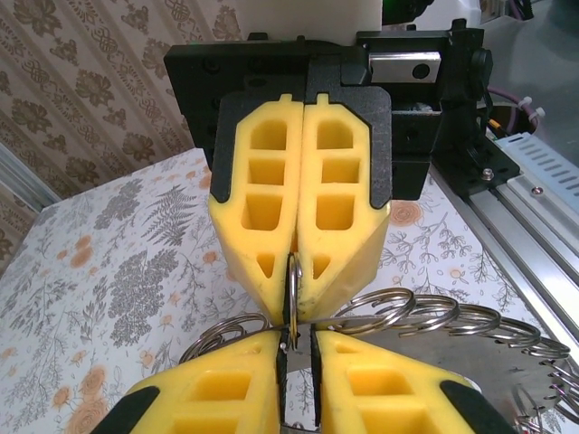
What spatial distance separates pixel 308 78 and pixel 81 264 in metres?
0.565

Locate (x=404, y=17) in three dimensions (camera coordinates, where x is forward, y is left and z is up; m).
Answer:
(0.217, -0.070, 0.124)

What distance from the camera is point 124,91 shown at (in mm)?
661

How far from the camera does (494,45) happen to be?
0.589m

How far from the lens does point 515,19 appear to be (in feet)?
2.053

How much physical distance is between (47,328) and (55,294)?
63 millimetres

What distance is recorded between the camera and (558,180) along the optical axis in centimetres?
36.5

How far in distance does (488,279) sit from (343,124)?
28.1 cm

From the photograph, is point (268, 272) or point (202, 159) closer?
point (268, 272)

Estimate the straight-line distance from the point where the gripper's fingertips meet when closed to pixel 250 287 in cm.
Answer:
2.1

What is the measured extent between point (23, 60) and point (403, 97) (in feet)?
2.392

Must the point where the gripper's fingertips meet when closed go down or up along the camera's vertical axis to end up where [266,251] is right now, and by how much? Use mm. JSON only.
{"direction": "up", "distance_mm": 26}

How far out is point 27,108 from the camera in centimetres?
65.9

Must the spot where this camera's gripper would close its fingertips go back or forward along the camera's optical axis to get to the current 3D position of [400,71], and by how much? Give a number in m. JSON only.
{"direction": "forward", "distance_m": 0.033}

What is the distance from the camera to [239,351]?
78mm

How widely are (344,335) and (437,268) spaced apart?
0.948 ft

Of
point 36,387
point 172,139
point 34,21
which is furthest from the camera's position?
point 172,139

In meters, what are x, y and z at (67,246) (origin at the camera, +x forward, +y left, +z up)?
(0.601, 0.388, -0.050)

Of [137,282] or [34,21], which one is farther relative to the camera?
[34,21]

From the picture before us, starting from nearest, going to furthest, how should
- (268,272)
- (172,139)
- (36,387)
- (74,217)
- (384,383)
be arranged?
(384,383), (268,272), (36,387), (74,217), (172,139)

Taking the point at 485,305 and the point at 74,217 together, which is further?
the point at 74,217

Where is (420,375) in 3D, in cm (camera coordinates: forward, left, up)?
(6.6, -2.4, -3.0)

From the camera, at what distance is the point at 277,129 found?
0.352 ft

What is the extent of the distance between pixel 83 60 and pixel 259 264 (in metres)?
0.699

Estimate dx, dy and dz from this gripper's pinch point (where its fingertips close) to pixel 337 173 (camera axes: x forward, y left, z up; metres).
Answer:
(0.008, -0.011, 0.047)

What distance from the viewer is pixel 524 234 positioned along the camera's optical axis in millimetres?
337

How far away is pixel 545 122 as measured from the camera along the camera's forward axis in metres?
0.432
